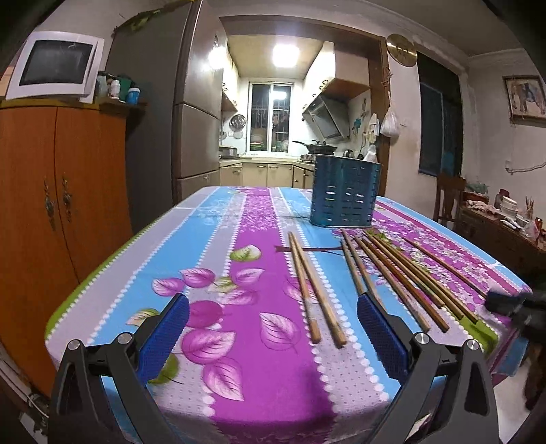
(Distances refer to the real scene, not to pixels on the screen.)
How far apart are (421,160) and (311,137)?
216.6 cm

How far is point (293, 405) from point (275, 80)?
13.194ft

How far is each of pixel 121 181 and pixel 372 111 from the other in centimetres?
194.4

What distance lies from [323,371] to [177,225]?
35.7cm

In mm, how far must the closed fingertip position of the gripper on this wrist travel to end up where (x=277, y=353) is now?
58

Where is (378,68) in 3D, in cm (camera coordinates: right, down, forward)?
(92.7, -141.8, 122.7)

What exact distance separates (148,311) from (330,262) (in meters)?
0.23

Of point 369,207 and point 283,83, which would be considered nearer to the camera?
point 369,207

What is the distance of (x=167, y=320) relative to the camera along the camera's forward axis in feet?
0.28

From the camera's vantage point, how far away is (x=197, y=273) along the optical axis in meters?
0.24

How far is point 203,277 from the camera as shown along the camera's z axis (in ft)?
0.76

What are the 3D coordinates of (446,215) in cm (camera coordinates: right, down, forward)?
(174.2, -17.2, 155.4)

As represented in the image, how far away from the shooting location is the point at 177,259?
262 millimetres

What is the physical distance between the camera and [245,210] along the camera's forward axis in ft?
1.60

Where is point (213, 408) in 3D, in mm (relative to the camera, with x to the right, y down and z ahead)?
(-36, 109, 92)

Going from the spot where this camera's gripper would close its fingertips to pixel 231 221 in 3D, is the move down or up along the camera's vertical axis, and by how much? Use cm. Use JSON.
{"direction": "up", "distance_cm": 5.7}

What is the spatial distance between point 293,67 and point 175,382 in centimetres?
355.6

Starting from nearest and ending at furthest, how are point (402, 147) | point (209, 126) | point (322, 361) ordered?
1. point (322, 361)
2. point (209, 126)
3. point (402, 147)

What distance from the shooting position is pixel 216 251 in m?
0.29

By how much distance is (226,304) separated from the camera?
0.19 metres

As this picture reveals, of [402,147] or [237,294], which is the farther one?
[402,147]

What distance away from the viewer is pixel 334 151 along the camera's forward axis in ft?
8.18

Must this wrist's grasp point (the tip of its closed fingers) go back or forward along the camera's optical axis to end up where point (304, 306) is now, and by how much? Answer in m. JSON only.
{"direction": "forward", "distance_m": 0.063}

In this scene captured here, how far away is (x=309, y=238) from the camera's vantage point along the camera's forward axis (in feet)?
1.15

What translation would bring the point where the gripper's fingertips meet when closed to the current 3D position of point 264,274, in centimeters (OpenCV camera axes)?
(-0.8, 1.4, 11.5)

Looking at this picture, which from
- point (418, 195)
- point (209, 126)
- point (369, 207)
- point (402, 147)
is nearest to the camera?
point (369, 207)

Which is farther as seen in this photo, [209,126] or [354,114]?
[354,114]
